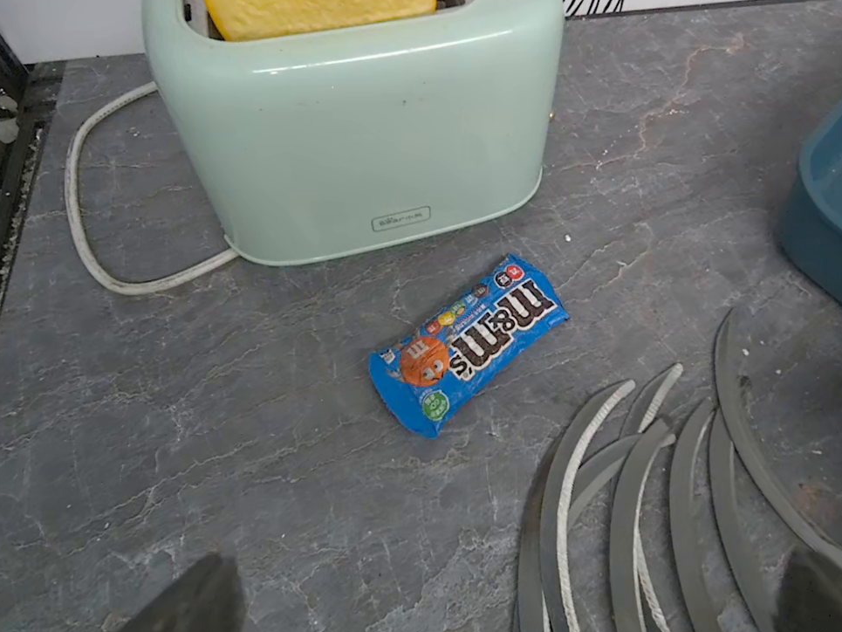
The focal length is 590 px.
### From the camera's view, does the toaster add to the count of things on the gripper's left side?
Yes

### Of the gripper's right or left sides in the wrist camera view, which one lacks the toaster?
Right

